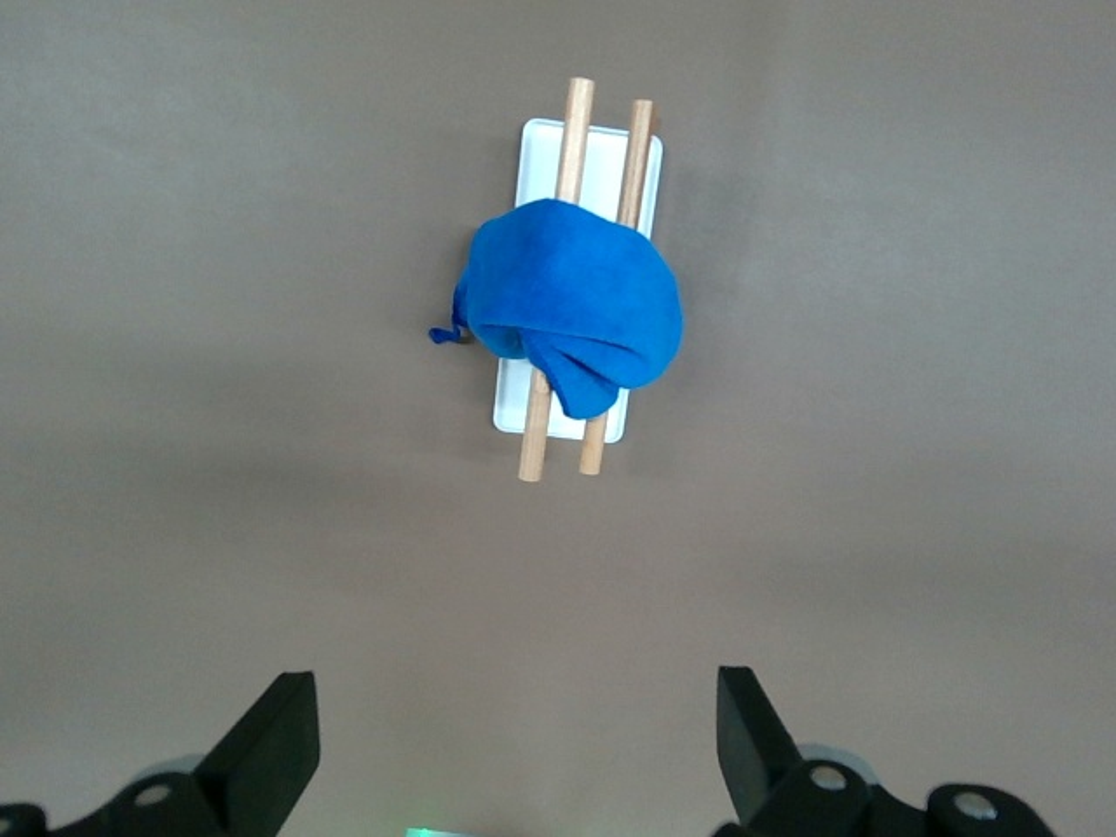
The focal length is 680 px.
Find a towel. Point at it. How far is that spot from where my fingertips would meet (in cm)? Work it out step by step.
Where the fingertips would meet: at (520, 681), depth ≈ 16.4 cm
Towel: at (564, 288), depth ≈ 39.1 cm
Ahead = object depth - fingertip depth = 39.1 - 16.4 = 22.7 cm
Right of the fingertips ≈ 1.1 cm
Down from the fingertips ≈ -14.2 cm
Total distance = sqrt(ahead^2 + right^2 + down^2) = sqrt(22.7^2 + 1.1^2 + (-14.2)^2) = 26.8 cm
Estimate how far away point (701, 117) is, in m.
0.511
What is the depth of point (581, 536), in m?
0.576
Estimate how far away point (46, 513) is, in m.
0.551
